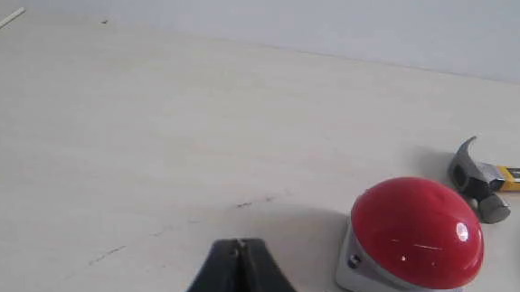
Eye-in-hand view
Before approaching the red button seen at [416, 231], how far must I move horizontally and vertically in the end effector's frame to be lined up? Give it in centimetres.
11.0 to the right, then 6.9 down

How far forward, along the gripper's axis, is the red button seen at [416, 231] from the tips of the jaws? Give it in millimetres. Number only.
139

